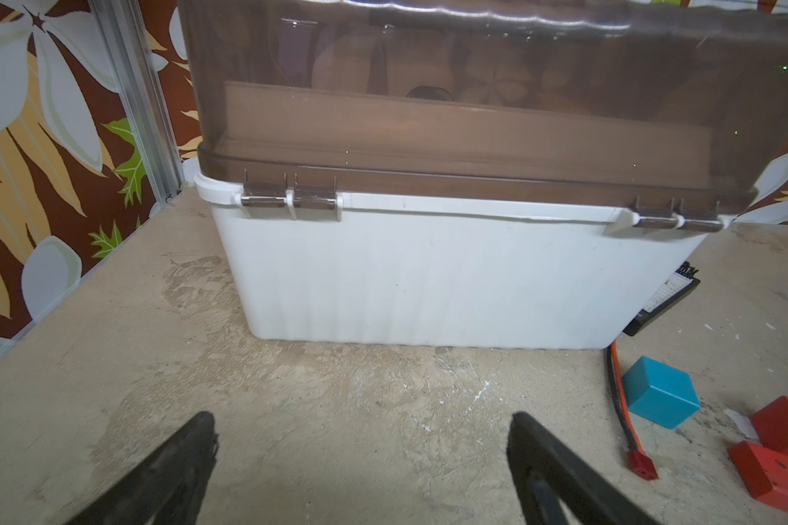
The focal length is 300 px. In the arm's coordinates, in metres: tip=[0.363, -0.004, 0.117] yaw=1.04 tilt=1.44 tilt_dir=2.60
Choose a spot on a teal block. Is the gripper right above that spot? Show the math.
Teal block: pixel (662, 400)
Going straight down, the gripper lands: below the picture
Gap right in the picture ≈ 0.219 m
Gap up in the picture ≈ 0.069 m
Picture right, in the arm's axes = (cos(yaw), sin(yaw)) = (cos(1.04), sin(1.04)) = (0.506, 0.862)
Picture up, in the arm's axes = (-sin(yaw), cos(yaw)) = (-0.862, 0.506)
Move = gap right × picture right + gap up × picture up = 0.219 × (0.506, 0.862) + 0.069 × (-0.862, 0.506) = (0.051, 0.224) m
Target = tip + move = (0.363, -0.004) + (0.051, 0.224) = (0.414, 0.220) m
Distance to move = √(0.051² + 0.224²) = 0.230 m
Lined up (within 0.02 m)? 0.230 ≥ 0.02, so no
